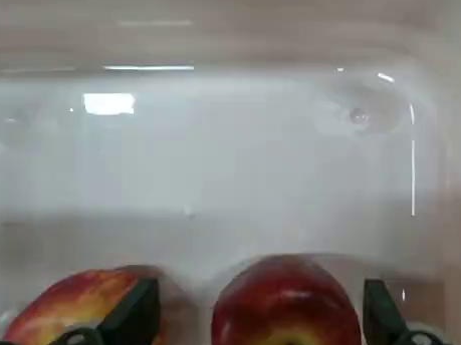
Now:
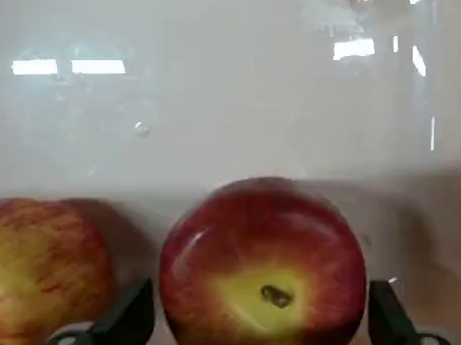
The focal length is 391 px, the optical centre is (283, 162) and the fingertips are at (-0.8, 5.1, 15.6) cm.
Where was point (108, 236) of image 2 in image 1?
[161, 295]
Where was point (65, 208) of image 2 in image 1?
[132, 277]
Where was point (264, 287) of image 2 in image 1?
out of view
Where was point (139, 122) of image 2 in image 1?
[187, 210]
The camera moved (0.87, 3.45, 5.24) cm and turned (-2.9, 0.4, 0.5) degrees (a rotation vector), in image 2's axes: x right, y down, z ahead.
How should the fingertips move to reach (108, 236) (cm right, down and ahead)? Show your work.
Same point in image 1: (161, 295)
Lens distortion: small
Without the rotation = (161, 295) rotated by (2.9, -0.4, -0.5) degrees = (161, 275)
Parallax in x = 161 - 108 = 53 px
Pixels from centre = 161 - 283 = -122 px
Depth = (focal length × move right - pixels from centre × move ahead) / parallax = (391 × 0.87 - (-122) × 5.24) / 53 = (340.17 - (-639.28)) / 53 = 979.45 / 53 = 18.5 cm
Right of the camera = (x - centre x) × depth / focal length = (108 - 283) × 18.5 / 391 = -8.3 cm
Down from the camera = (y - centre y) × depth / focal length = (236 - 162) × 18.5 / 391 = 3.5 cm
From the fingertips = (right, down, depth) - fingertips = (-8.3, 3.5, 18.5) - (-0.8, 5.1, 15.6) = (-7.5, -1.6, 2.9) cm
Between the fingers? no
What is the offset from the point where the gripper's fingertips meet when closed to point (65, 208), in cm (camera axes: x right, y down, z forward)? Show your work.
Same point in image 1: (132, 277)
Lens distortion: small
Without the rotation = (132, 277) rotated by (2.9, -0.4, -0.5) degrees = (132, 257)
Parallax in x = 132 - 65 = 67 px
Pixels from centre = 132 - 283 = -151 px
Depth = (focal length × move right - pixels from centre × move ahead) / parallax = (391 × 0.87 - (-151) × 5.24) / 67 = (340.17 - (-791.24)) / 67 = 1131.41 / 67 = 16.9 cm
Right of the camera = (x - centre x) × depth / focal length = (65 - 283) × 16.9 / 391 = -9.4 cm
Down from the camera = (y - centre y) × depth / focal length = (208 - 162) × 16.9 / 391 = 2.0 cm
From the fingertips = (right, down, depth) - fingertips = (-9.4, 2.0, 16.9) - (-0.8, 5.1, 15.6) = (-8.6, -3.1, 1.3) cm
Between the fingers? no
